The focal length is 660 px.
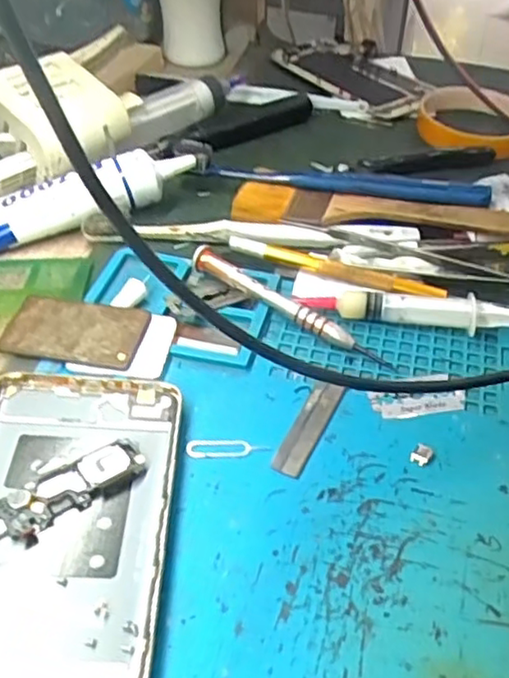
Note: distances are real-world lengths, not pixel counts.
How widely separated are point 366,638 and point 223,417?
0.108 metres

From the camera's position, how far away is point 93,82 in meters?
0.402

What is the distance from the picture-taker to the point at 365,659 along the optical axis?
0.660ft

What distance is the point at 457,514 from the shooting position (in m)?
0.240

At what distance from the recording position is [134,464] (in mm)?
250

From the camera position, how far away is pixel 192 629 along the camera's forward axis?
210 millimetres

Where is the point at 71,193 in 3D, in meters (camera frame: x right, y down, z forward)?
(-0.099, -0.078, 0.371)

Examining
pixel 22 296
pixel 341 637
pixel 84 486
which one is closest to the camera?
pixel 341 637

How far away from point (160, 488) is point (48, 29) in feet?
1.364

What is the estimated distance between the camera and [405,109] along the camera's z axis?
0.501 meters

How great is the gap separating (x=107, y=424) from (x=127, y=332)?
54 mm

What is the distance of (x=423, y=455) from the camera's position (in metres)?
0.258

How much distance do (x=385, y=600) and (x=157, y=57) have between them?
18.35 inches

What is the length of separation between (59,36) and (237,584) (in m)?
0.458

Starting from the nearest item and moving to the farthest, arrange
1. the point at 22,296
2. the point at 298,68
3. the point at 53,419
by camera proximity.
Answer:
the point at 53,419 → the point at 22,296 → the point at 298,68

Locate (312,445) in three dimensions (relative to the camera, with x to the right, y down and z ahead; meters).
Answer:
(0.024, 0.044, 0.266)

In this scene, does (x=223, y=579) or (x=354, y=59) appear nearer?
(x=223, y=579)

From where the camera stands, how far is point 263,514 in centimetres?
24.2

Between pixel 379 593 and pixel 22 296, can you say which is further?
pixel 22 296

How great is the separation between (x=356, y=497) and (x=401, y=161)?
0.265 m

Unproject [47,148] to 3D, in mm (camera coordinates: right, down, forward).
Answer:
(-111, -102, 373)

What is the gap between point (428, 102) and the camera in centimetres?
49.0

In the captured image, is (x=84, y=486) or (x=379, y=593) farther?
(x=84, y=486)
